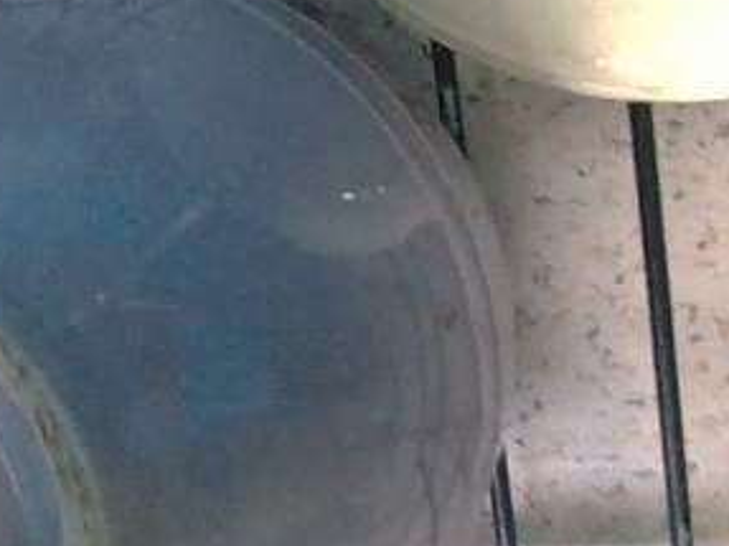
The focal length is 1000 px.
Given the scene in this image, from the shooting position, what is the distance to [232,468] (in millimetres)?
102

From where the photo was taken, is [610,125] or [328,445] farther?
[610,125]

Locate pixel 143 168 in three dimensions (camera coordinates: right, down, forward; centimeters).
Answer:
(-2.3, -1.1, 10.1)

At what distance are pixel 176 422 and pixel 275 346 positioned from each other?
1.3 centimetres

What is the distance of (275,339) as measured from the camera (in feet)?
0.34

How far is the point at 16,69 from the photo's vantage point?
4.03 inches

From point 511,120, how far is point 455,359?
53 millimetres

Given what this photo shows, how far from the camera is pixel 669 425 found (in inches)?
6.54

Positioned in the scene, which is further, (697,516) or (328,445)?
(697,516)

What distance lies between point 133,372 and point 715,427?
0.11m

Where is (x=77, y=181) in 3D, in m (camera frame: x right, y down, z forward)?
(-0.029, -0.009, 0.098)

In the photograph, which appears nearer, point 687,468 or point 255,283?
point 255,283

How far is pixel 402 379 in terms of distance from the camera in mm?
117

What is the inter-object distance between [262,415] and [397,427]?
0.02m

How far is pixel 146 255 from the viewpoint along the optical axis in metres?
0.10

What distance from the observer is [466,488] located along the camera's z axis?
0.430 ft

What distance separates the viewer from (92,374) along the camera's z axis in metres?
0.10

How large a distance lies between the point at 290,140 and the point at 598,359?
0.08 metres

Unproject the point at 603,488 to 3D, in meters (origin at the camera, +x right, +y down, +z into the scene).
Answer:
(0.040, 0.037, 0.172)

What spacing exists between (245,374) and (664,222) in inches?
3.40

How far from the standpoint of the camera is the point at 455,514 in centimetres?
13.0
